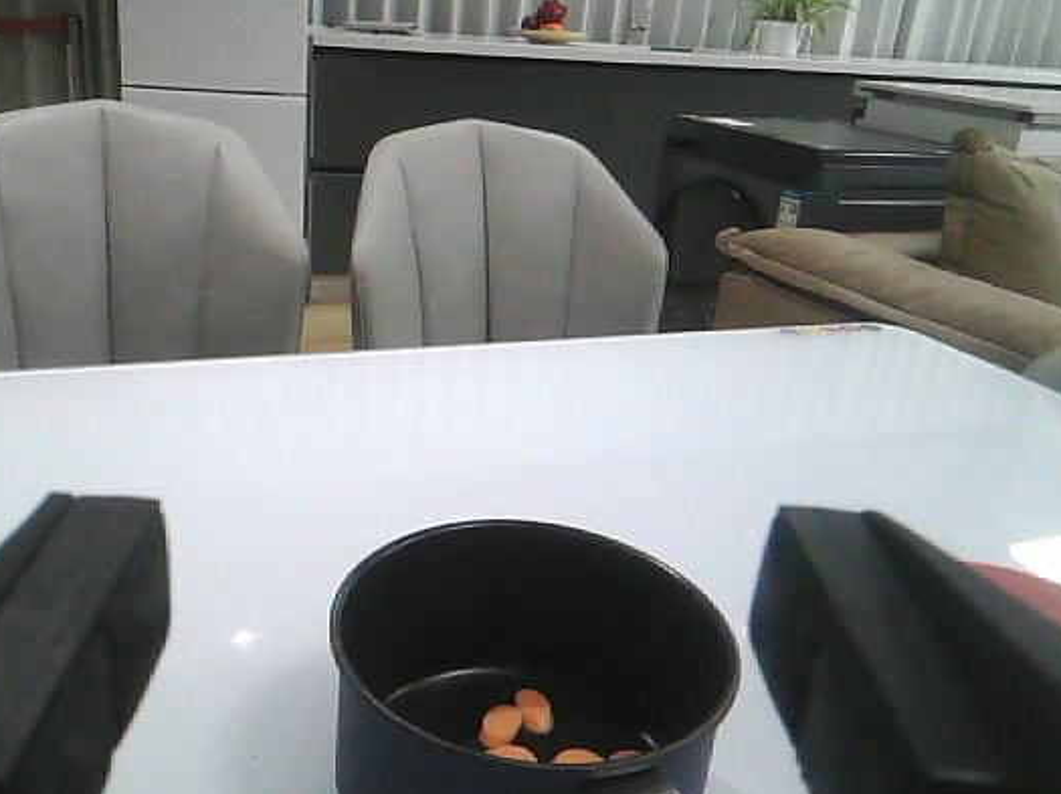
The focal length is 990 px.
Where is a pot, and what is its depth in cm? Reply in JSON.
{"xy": [463, 615], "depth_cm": 52.2}
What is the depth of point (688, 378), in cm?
100.1
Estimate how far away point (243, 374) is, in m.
0.91
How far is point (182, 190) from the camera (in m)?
1.31
